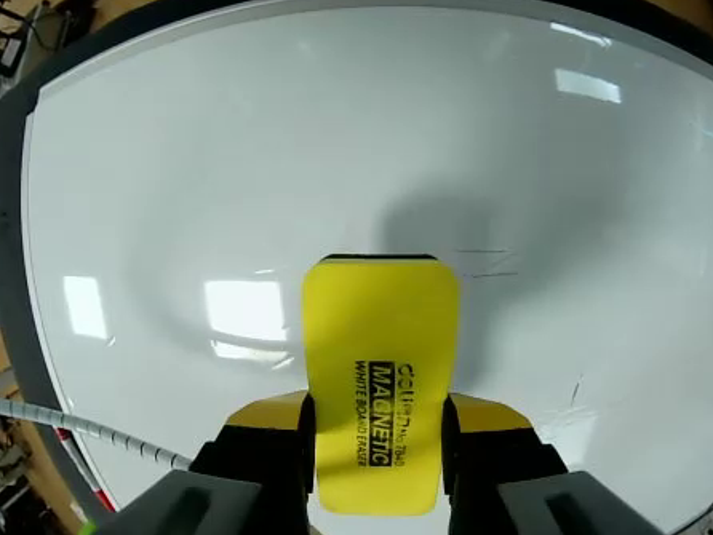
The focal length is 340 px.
[INFO] line length the point at (630, 441) to the whiteboard at (341, 133): 0.31 meters
[INFO] estimated depth of the whiteboard at (341, 133): 0.16 meters
[INFO] the point at (160, 395) to the yellow eraser at (381, 372) straight line: 0.19 meters
[INFO] the point at (630, 441) depth estimate: 0.18 meters
[INFO] estimated depth of the yellow eraser at (381, 372): 0.09 meters
